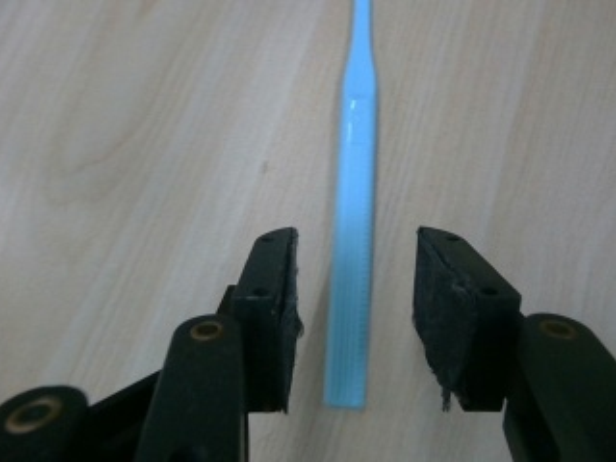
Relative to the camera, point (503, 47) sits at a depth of 16 cm.
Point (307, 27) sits 16 cm from the camera.
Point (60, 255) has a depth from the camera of 15 cm.
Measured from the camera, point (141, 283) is 14 cm away.
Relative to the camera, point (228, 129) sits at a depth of 16 cm.
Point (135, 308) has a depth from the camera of 14 cm.
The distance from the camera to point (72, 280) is 15 cm.
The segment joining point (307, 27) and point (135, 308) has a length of 12 cm.
